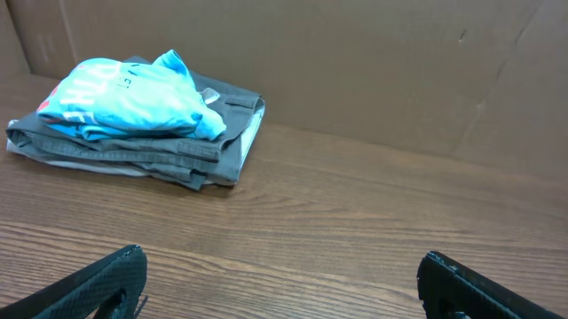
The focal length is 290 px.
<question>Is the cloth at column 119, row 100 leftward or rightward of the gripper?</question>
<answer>left</answer>
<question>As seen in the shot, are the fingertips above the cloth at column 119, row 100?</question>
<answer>no</answer>
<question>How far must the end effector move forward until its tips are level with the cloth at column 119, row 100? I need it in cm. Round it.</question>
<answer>26</answer>
